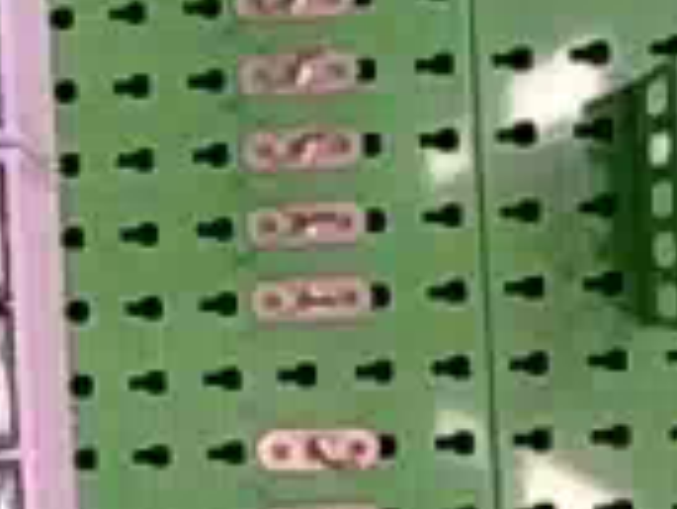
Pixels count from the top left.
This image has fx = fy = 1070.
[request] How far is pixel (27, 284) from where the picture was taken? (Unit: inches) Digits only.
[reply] 22.6
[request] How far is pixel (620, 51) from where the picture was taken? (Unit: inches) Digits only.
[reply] 29.6
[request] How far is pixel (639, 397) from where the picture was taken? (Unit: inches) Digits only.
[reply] 29.3
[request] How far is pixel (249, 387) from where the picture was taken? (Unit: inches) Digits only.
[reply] 28.1
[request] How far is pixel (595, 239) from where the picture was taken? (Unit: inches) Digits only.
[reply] 29.3
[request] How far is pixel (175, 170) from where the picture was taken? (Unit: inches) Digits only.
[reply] 28.1
